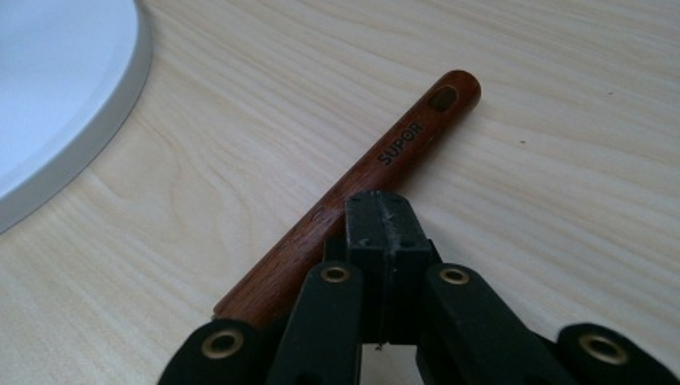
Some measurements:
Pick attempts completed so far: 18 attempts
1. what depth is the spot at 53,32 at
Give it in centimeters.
18
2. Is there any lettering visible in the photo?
Yes, there is lettering visible.
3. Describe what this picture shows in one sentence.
A black gripper is positioned over a reddish-brown wooden handle lying on a light wood-grain surface, with part of a round white object at the upper left.
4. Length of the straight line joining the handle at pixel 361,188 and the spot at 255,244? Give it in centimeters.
5
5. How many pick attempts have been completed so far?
18 attempts
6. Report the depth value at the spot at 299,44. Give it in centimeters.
18
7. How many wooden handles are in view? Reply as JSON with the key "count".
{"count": 1}
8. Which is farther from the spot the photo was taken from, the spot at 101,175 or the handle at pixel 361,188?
spot at 101,175
